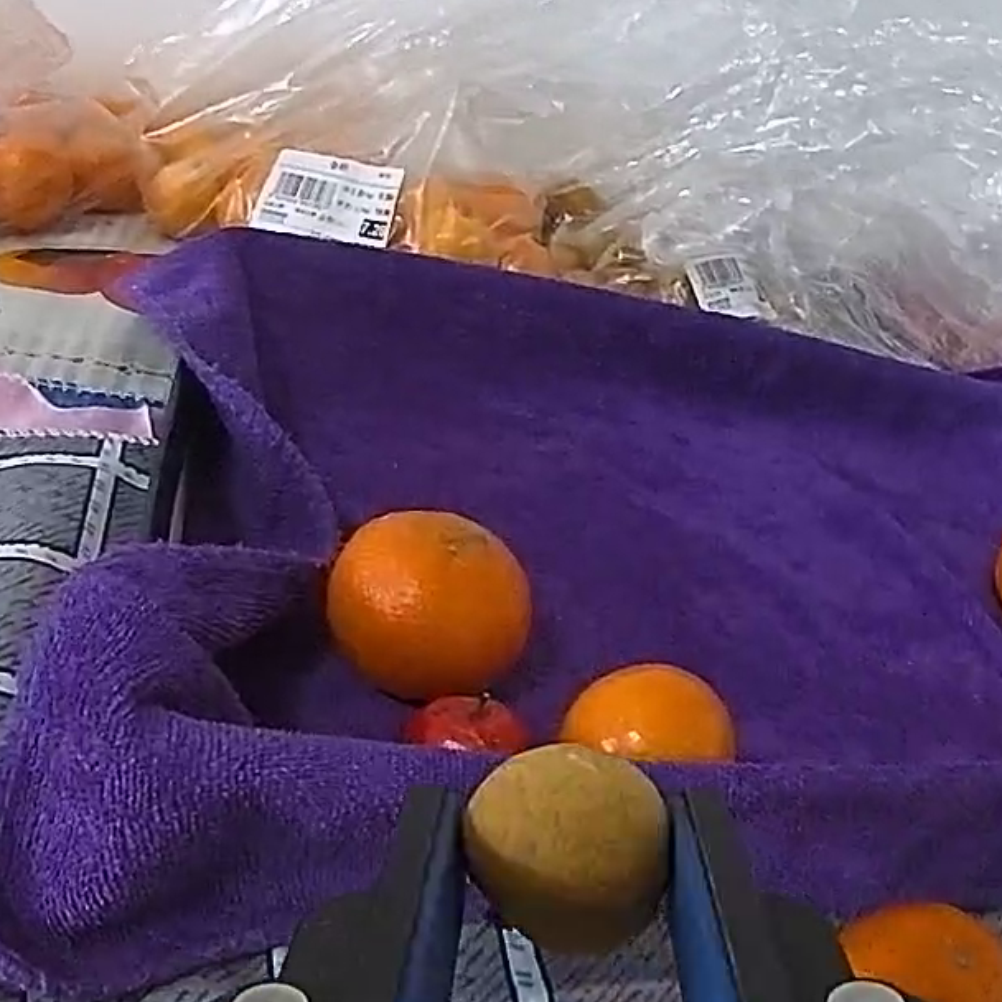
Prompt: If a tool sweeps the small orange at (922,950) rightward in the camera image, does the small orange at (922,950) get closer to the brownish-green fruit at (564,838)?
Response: no

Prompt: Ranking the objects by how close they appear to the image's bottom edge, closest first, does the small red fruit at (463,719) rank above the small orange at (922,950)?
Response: no

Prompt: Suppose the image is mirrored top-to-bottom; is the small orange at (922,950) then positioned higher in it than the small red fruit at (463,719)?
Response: yes

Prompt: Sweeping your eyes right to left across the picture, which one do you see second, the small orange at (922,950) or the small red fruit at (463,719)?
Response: the small red fruit

